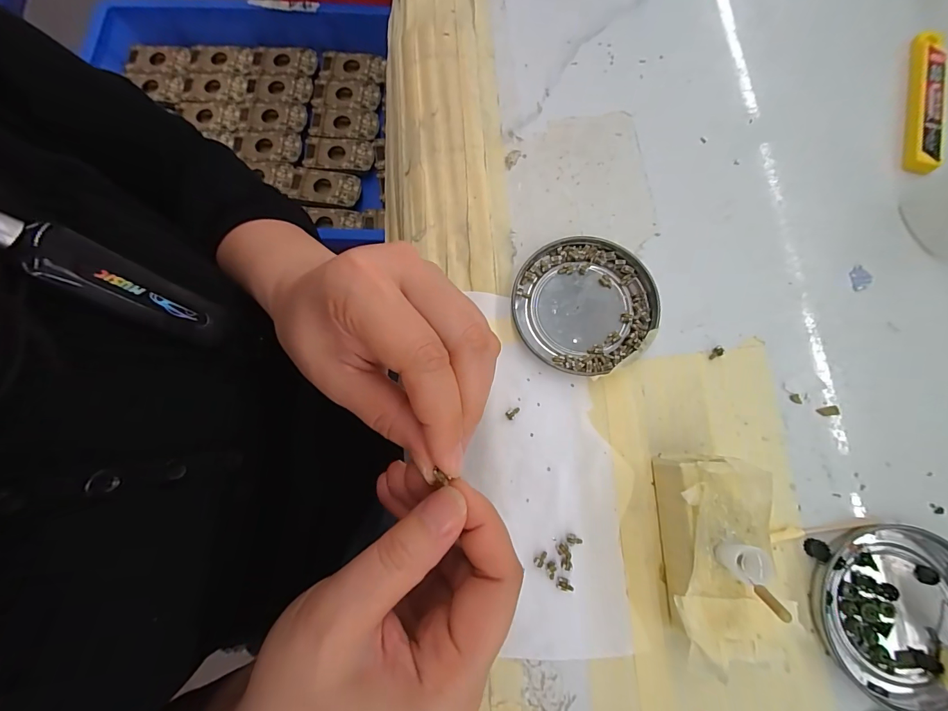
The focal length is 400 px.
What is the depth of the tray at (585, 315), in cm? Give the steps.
Edges: (510, 306), (660, 306)
True size ≈ 8.5 cm
Apparent size = 660 - 510 = 150 px
Depth = focal length × true size / apparent size = 400 × 8.5 / 150 = 22.7 cm
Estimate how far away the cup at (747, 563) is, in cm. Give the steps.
Edges: (714, 555), (773, 567)
True size ≈ 2.4 cm
Apparent size = √((773 - 714)² + (567 - 555)²) = 60 px
Depth = focal length × true size / apparent size = 400 × 2.4 / 60 = 16.0 cm
